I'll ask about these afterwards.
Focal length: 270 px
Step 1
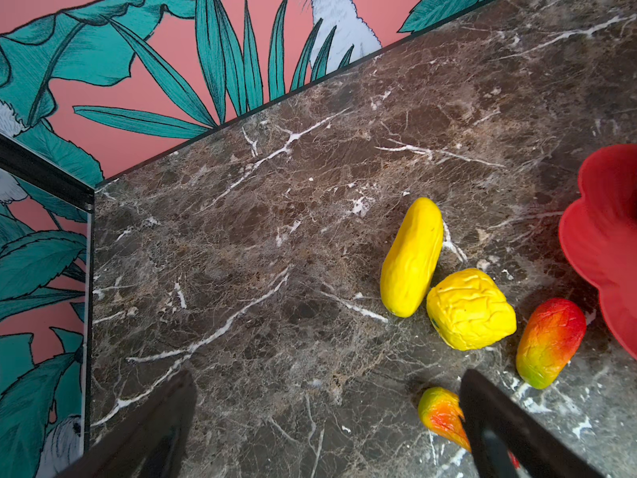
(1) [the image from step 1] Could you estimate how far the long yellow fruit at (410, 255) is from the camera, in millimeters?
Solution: 268 millimeters
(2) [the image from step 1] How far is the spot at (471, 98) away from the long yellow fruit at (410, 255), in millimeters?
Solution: 280 millimeters
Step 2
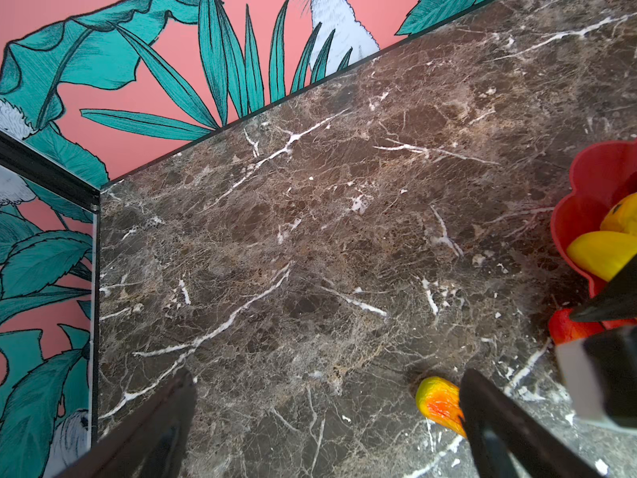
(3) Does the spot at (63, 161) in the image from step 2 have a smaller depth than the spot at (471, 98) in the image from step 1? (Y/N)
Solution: N
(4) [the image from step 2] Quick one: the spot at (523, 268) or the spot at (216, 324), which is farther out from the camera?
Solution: the spot at (216, 324)
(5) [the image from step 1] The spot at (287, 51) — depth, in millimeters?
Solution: 446 millimeters
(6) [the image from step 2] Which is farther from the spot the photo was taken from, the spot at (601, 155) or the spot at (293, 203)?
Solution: the spot at (293, 203)
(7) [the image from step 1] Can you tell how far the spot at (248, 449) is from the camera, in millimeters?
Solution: 285 millimeters
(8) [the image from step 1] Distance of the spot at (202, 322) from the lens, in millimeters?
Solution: 349 millimeters
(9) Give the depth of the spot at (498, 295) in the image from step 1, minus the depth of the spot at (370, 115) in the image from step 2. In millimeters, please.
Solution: -187 millimeters
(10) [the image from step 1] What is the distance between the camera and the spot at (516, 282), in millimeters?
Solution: 287 millimeters
